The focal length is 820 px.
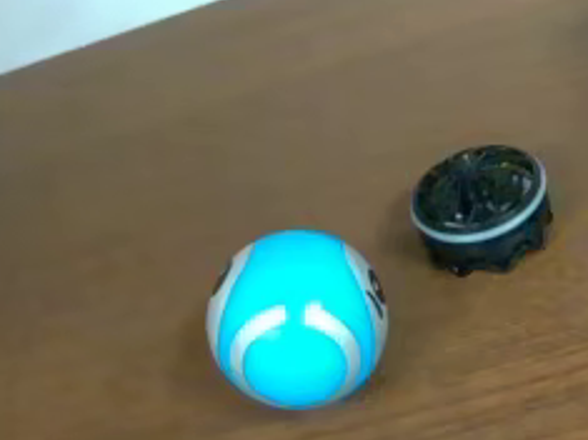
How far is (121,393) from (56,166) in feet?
0.706

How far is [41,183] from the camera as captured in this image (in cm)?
49.2

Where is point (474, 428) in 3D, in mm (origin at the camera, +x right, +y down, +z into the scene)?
(57, 66, 254)

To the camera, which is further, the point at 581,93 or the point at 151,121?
the point at 151,121

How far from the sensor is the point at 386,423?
26.9 cm

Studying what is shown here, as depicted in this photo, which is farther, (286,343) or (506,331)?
(506,331)

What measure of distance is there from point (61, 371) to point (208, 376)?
0.250 feet

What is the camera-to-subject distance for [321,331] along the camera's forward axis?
0.827 feet

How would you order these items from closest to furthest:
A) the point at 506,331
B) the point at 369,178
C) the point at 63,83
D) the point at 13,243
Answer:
the point at 506,331
the point at 369,178
the point at 13,243
the point at 63,83

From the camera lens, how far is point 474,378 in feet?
0.878

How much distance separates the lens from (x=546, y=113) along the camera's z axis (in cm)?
36.0

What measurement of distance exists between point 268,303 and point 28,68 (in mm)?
461

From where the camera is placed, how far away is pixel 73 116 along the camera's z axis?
1.802ft

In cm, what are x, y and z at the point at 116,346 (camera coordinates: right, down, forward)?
(-7.4, 5.4, 35.3)

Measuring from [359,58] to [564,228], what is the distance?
198 millimetres

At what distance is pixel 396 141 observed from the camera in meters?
0.387

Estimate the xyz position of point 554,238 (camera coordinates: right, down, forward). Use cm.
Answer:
(9.9, 0.7, 30.0)

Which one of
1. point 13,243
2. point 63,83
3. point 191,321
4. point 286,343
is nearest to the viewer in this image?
point 286,343

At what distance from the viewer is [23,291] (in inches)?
16.24

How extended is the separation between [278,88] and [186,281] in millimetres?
150

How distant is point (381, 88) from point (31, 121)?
0.264 meters

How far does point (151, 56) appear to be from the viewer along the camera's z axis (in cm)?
57.8

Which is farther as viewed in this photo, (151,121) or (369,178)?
(151,121)
